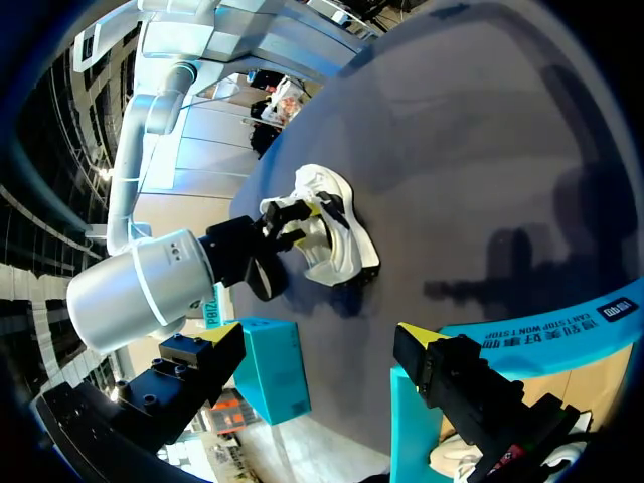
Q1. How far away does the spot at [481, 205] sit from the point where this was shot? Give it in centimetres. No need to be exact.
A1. Its depth is about 22 cm.

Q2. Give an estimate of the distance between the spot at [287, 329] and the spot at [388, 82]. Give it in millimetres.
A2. ~652 mm

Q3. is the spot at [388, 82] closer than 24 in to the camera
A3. yep

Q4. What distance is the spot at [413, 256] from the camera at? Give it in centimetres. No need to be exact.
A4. I'd estimate 31 cm.

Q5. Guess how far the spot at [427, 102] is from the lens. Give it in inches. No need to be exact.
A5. Close to 11 in.

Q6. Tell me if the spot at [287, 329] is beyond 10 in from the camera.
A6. yep

